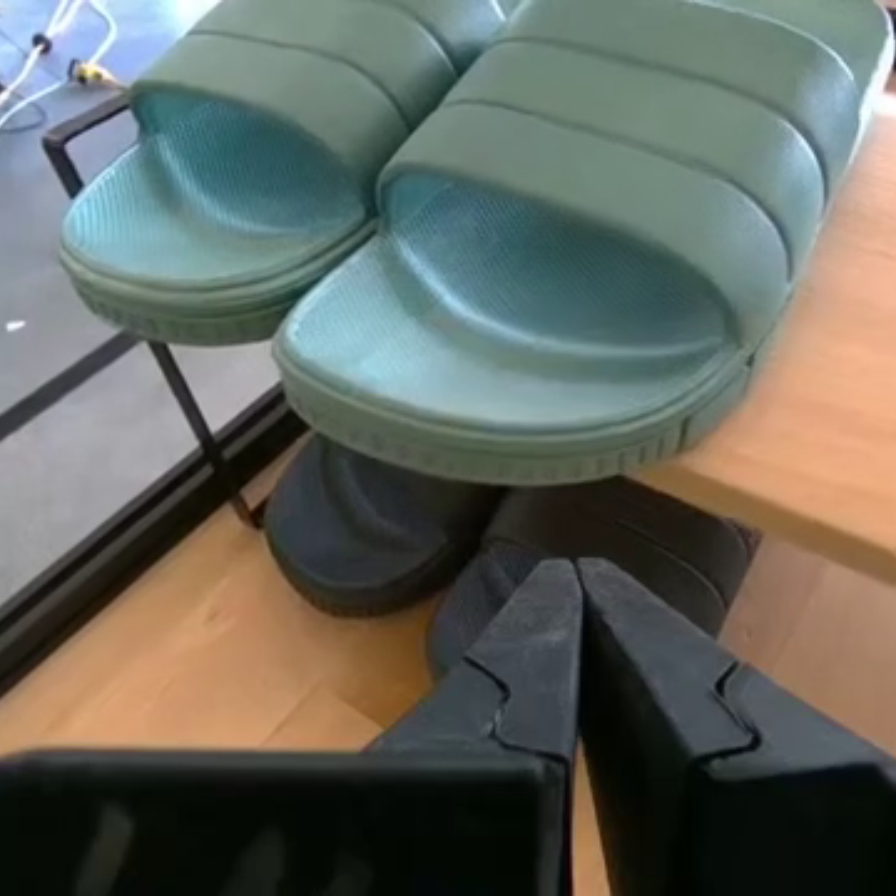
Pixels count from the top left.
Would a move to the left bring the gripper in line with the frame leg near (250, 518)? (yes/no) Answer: yes
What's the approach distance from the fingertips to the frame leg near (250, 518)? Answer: 235 millimeters.
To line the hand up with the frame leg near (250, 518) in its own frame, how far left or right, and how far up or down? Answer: 125 millimeters to the left / 96 millimeters down.
